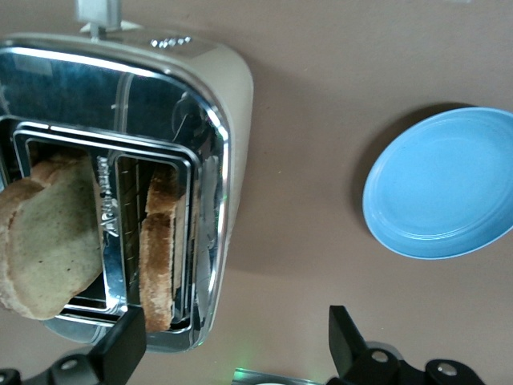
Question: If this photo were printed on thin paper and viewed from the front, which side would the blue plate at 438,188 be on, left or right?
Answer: right

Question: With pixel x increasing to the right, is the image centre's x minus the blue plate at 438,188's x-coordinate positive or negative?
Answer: negative

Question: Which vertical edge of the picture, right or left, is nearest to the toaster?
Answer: left

